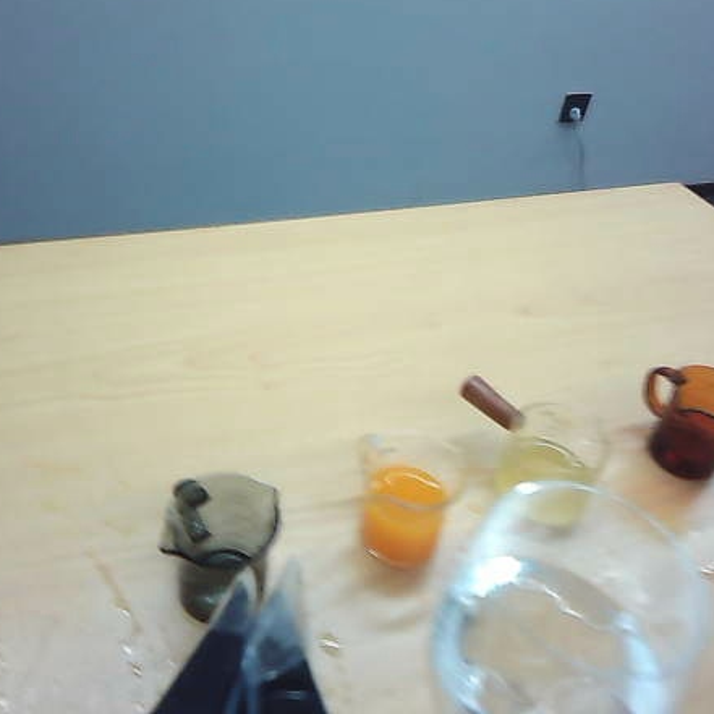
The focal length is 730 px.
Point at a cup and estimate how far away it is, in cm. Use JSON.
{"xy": [709, 405], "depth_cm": 50.3}
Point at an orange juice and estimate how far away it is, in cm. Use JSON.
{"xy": [403, 507], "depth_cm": 41.3}
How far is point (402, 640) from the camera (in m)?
0.407
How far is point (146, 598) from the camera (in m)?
0.411
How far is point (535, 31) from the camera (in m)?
2.021
